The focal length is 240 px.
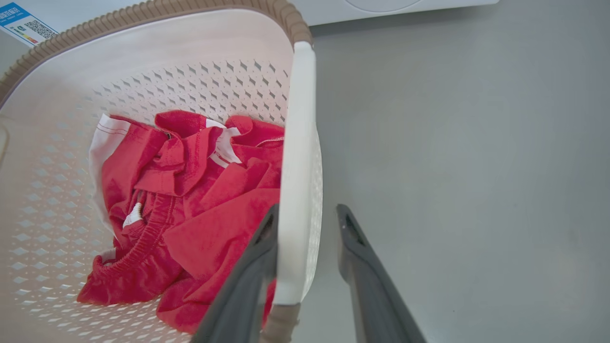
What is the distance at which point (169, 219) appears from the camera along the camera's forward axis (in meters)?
0.209

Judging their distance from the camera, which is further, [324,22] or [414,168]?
[324,22]

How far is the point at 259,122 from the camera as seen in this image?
0.209 meters

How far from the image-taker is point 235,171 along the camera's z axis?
0.173 m

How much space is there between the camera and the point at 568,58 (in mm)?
178

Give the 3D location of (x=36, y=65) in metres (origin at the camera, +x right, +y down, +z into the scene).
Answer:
(-0.216, -0.103, 0.181)

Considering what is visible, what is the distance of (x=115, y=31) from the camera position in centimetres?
16.3

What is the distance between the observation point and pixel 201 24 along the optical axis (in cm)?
16.2

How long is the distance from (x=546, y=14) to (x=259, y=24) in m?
0.240

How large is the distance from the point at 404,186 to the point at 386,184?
1.5cm

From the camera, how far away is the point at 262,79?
0.613ft

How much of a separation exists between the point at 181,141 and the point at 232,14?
115 mm

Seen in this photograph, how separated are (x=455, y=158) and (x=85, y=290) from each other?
33.1cm

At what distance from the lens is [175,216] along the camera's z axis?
209 millimetres

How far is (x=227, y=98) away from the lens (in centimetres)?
20.9

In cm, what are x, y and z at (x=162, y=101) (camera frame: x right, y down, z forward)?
(-13.1, -8.5, 22.0)

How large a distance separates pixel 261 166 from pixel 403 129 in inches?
4.79

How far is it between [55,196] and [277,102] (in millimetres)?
225

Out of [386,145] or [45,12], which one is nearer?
[386,145]

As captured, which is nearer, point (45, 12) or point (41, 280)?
point (41, 280)

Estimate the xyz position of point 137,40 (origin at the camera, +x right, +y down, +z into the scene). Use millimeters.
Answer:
(-124, -113, 173)
